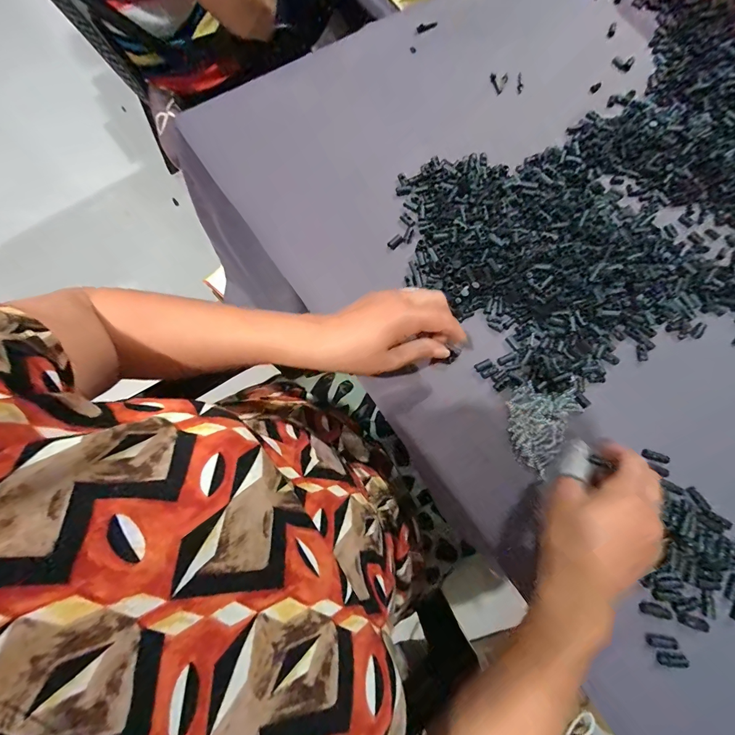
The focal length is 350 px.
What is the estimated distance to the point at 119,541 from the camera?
0.17 metres

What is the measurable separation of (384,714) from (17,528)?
0.21 m

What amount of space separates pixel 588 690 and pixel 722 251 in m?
0.61

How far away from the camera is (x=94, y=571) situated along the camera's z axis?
161 millimetres

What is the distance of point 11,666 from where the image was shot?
0.12 meters

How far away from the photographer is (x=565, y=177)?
44.3cm

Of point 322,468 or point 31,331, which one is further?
point 322,468

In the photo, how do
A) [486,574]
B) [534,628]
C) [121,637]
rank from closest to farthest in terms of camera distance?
[121,637]
[534,628]
[486,574]

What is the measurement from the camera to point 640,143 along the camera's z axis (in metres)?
0.47

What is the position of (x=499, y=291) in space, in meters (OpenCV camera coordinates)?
(0.149, -0.085, 0.400)

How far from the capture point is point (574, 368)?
38.6 cm

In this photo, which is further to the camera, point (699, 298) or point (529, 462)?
point (699, 298)

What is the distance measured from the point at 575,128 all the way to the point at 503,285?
28.2 cm

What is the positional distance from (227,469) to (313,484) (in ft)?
0.30

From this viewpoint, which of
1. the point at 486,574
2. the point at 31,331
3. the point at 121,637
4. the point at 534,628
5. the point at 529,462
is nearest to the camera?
the point at 121,637

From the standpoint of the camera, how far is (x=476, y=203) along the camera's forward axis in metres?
0.42

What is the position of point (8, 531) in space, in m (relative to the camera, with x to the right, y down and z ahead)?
(-0.149, 0.068, 0.148)

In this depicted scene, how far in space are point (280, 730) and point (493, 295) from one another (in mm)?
392

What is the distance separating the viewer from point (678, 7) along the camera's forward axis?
1.827ft

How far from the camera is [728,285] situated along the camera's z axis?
423 millimetres

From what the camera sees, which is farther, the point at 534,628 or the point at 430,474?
the point at 430,474

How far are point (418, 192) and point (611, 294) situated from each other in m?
0.25

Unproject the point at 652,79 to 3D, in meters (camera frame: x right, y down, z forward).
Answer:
(0.417, -0.421, 0.518)
